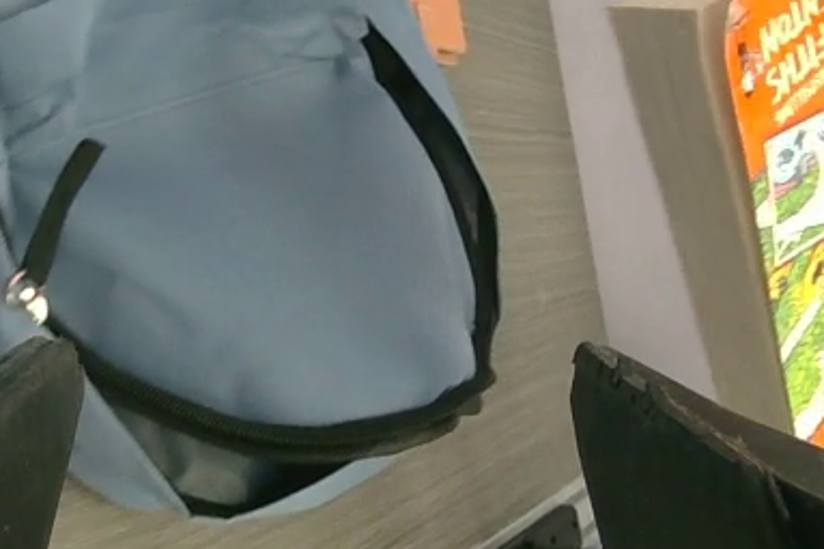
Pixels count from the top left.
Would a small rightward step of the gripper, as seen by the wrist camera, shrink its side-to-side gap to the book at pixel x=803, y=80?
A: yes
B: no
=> A
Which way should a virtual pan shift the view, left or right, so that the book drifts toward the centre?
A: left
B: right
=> B
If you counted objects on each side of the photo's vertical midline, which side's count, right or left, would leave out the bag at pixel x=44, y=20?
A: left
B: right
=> B
